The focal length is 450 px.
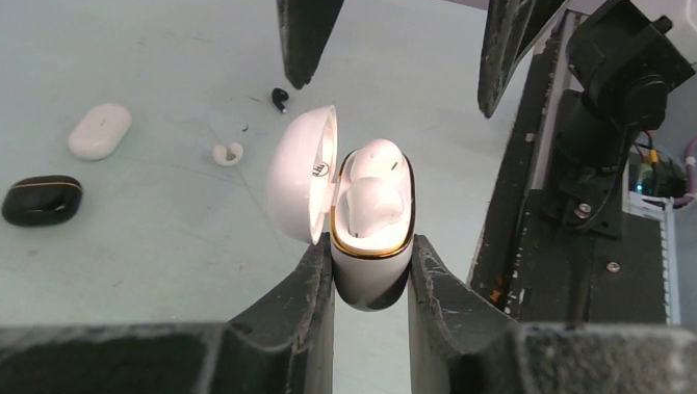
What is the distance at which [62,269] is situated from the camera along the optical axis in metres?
0.356

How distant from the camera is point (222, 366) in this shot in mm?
43

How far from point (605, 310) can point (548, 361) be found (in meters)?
0.350

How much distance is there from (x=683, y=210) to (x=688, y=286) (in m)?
0.087

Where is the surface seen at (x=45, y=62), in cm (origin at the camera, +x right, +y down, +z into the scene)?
(-33.9, -15.1, 52.5)

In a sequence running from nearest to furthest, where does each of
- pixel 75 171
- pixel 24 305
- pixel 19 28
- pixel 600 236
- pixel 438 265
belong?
pixel 438 265, pixel 24 305, pixel 600 236, pixel 75 171, pixel 19 28

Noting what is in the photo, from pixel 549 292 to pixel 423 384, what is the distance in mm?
283

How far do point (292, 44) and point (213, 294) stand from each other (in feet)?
0.717

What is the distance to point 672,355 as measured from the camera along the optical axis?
0.104 ft

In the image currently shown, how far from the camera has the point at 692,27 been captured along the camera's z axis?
291 millimetres

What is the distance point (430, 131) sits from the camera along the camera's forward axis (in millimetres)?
461

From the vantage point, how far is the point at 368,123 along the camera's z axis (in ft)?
1.534

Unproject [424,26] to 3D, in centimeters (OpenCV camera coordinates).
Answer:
(10.5, -23.2, 59.6)

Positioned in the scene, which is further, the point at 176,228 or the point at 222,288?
the point at 176,228

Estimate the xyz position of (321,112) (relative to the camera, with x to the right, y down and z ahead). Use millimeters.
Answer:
(-7, -24, 130)

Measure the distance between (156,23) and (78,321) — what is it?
0.404 meters

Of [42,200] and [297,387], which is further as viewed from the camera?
[42,200]

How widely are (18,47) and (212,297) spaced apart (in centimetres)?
42.8

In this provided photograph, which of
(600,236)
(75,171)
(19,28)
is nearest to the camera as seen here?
(600,236)

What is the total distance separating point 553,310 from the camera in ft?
1.078

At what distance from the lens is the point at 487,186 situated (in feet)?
1.354

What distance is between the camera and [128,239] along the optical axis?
0.374m

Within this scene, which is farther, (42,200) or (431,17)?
(431,17)
